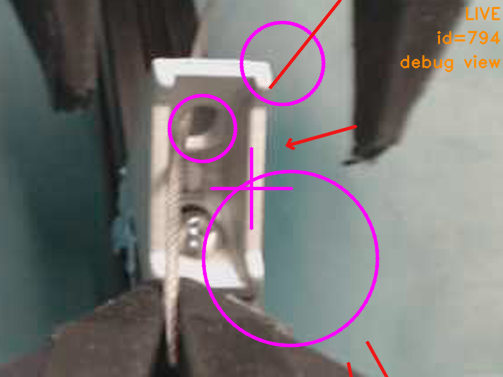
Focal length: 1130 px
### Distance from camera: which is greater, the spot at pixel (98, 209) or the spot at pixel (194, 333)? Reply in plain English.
Ranking the spot at pixel (98, 209) and the spot at pixel (194, 333) by depth, the farther comes out as the spot at pixel (98, 209).

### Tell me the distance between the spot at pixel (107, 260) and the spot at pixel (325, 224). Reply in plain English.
The estimated distance from the spot at pixel (325, 224) to the spot at pixel (107, 260) is 2.0 inches.

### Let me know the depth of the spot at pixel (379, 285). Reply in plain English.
The distance between the lens and the spot at pixel (379, 285) is 9.6 inches.

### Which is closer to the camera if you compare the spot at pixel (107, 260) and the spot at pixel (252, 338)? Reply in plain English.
Of the spot at pixel (252, 338) and the spot at pixel (107, 260), the one nearer the lens is the spot at pixel (252, 338).

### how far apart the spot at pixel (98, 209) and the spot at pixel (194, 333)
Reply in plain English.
The real-world distance between the spot at pixel (98, 209) and the spot at pixel (194, 333) is approximately 4.2 inches.

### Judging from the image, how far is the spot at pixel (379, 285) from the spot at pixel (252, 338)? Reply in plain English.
The Euclidean distance from the spot at pixel (379, 285) to the spot at pixel (252, 338) measures 4.4 inches.

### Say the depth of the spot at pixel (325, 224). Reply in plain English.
The spot at pixel (325, 224) sits 9.9 inches from the camera.

